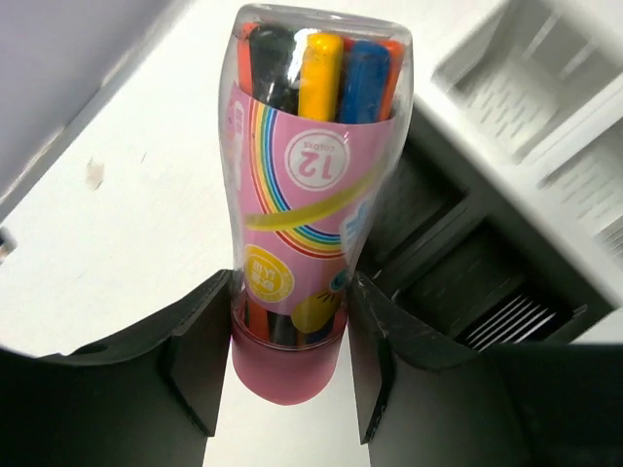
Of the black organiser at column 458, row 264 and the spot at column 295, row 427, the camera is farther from the spot at column 295, row 427.
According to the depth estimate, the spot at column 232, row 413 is 42 centimeters from the camera.
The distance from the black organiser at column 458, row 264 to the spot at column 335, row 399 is 21 centimeters.
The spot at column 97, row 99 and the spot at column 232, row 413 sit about 39 centimeters from each other.
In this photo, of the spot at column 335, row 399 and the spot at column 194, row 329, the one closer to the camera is the spot at column 194, row 329.
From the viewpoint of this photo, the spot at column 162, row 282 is 43 centimeters away.
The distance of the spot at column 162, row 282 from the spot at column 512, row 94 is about 40 centimeters.
